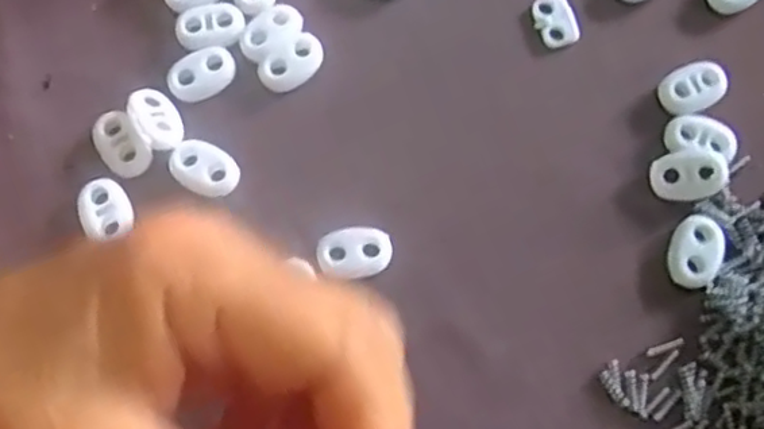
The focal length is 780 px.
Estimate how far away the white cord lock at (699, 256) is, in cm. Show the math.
Edge pixels: (696, 213), (696, 289)
Actual span ≈ 2.3 cm
Span in pixels = 289 − 213 = 76 px
Distance = focal length × actual span ÷ span in pixels = 780 × 2.3 ÷ 76 = 23.6 cm
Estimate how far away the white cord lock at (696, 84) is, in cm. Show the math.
Edge pixels: (657, 87), (728, 87)
Actual span ≈ 2.3 cm
Span in pixels = 728 − 657 = 71 px
Distance = focal length × actual span ÷ span in pixels = 780 × 2.3 ÷ 71 = 25.3 cm
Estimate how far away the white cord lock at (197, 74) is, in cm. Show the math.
Edge pixels: (170, 91), (233, 58)
Actual span ≈ 2.3 cm
Span in pixels = √((233 − 170)² + (91 − 58)²) = 71 px
Distance = focal length × actual span ÷ span in pixels = 780 × 2.3 ÷ 71 = 25.3 cm
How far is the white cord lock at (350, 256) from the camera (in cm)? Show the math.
Edge pixels: (316, 252), (393, 252)
Actual span ≈ 2.4 cm
Span in pixels = 393 − 316 = 77 px
Distance = focal length × actual span ÷ span in pixels = 780 × 2.4 ÷ 77 = 24.3 cm
